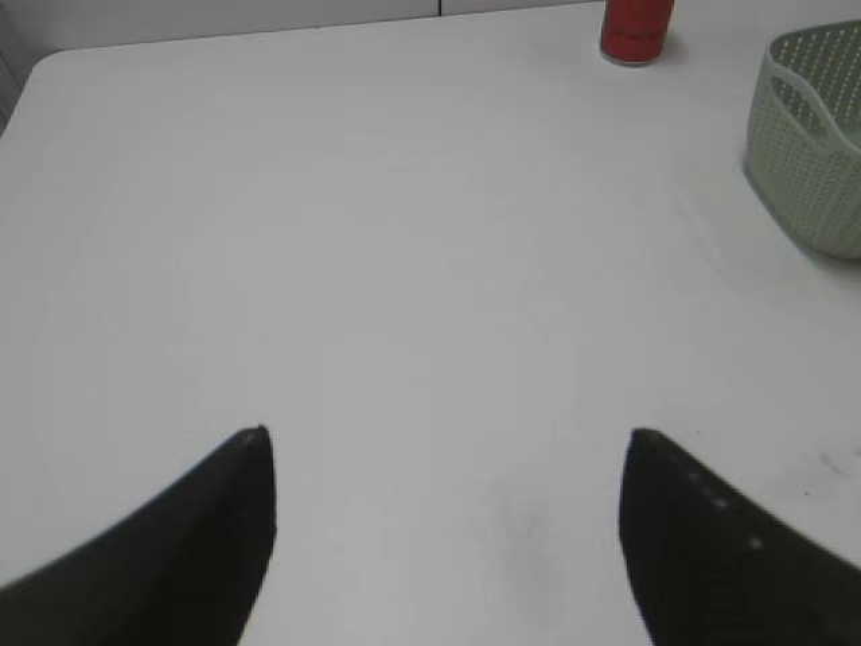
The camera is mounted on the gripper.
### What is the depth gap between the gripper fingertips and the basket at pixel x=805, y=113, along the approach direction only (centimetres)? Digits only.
34.1

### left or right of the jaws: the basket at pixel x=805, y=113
right

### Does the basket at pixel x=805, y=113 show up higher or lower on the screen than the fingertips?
higher

